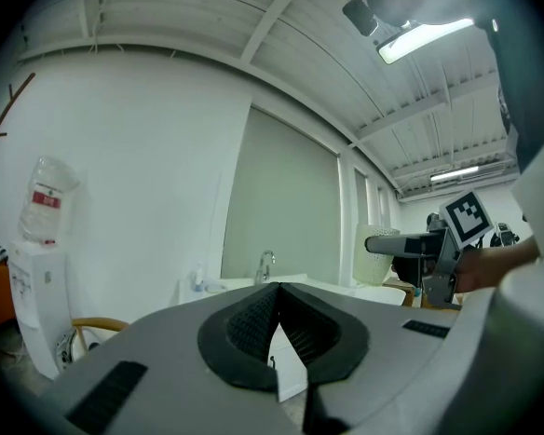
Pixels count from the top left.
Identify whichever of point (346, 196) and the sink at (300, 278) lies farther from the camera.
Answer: point (346, 196)
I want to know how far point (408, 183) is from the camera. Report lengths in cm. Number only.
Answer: 312.6
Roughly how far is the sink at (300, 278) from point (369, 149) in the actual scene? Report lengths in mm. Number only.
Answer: 2643
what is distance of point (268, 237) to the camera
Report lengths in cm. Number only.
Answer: 124.6
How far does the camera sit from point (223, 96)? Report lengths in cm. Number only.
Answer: 99.7
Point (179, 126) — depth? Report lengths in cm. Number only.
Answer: 80.3
